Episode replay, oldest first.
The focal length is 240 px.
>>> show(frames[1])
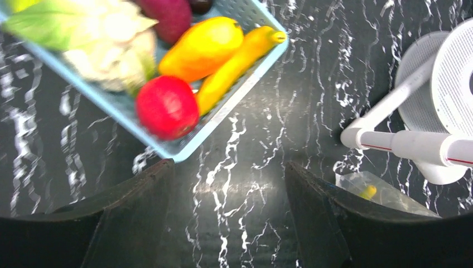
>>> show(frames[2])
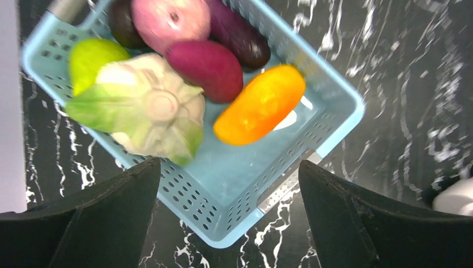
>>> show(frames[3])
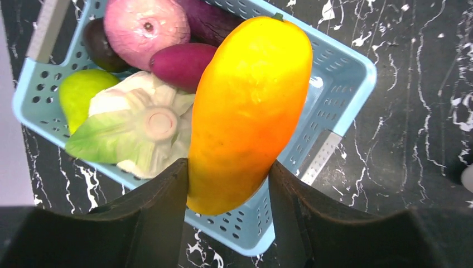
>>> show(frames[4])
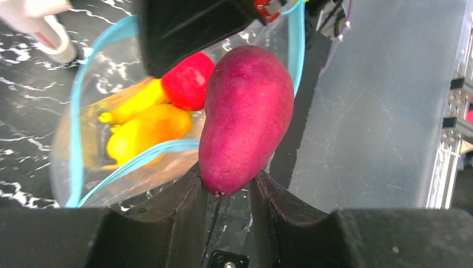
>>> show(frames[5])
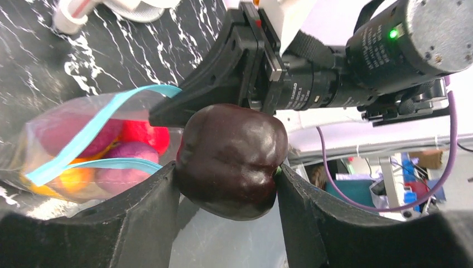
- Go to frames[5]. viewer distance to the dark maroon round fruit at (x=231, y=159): 0.120 m.
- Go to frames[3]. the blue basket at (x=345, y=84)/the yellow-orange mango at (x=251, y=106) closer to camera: The yellow-orange mango.
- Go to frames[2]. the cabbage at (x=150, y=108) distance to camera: 0.234 m.
